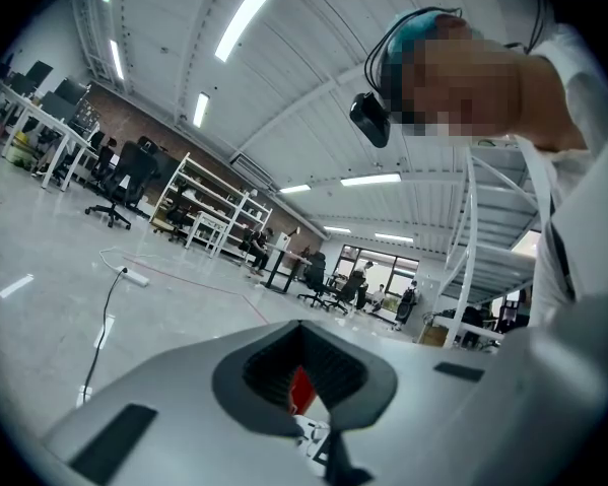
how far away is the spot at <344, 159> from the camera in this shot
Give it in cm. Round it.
Roughly 278 cm from the viewpoint.
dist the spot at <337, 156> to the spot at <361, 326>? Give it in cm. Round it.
Roughly 333 cm in a straight line.
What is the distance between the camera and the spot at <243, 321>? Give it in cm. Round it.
102 cm from the camera.
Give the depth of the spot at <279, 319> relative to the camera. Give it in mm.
I'd say 1404 mm.
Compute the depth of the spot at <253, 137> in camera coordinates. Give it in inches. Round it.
The camera is 111 in from the spot at <253, 137>.
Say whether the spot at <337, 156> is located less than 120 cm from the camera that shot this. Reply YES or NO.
NO.
